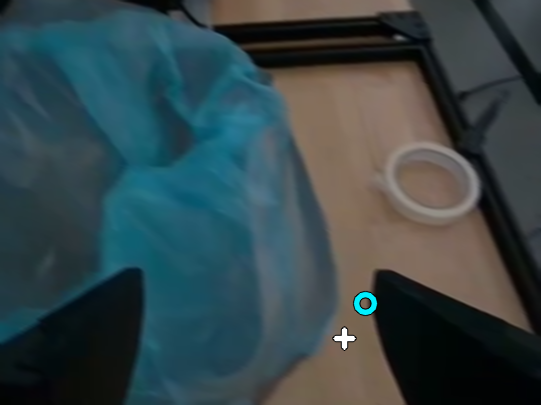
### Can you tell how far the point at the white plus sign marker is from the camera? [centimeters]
41.2

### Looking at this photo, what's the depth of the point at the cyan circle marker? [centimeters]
43.3

